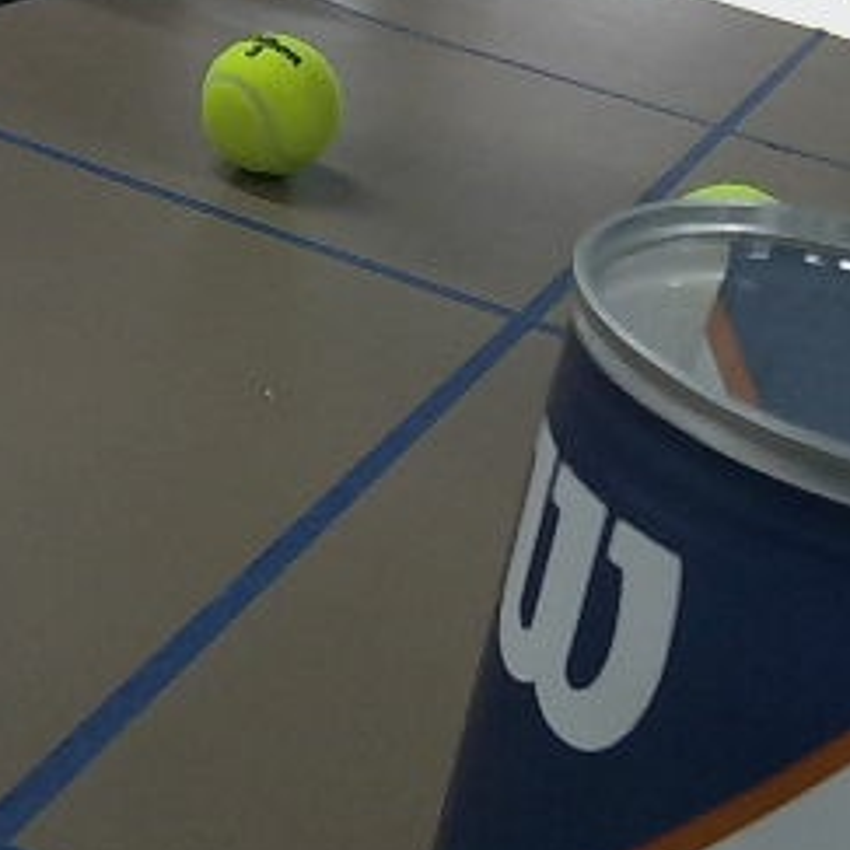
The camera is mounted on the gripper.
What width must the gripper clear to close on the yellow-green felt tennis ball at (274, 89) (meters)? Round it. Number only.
0.07

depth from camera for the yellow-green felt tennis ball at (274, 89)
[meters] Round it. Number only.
0.77

